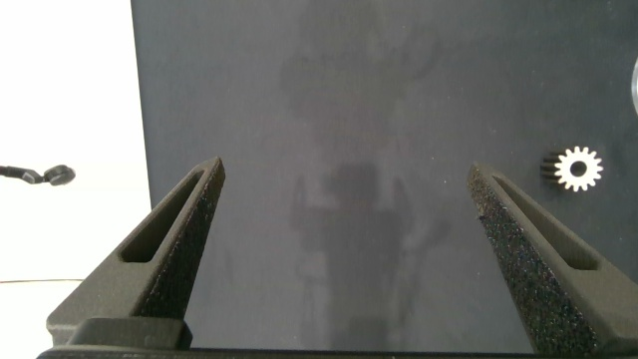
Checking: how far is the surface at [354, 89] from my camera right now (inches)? 13.5
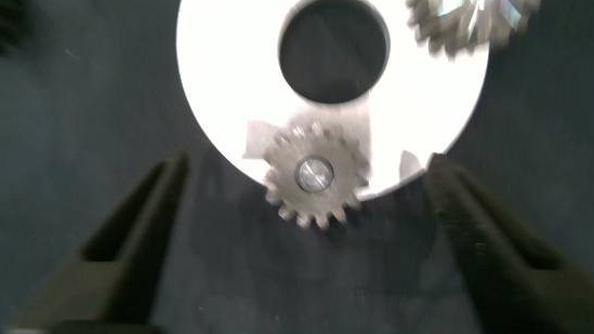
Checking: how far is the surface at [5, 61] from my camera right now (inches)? 6.3
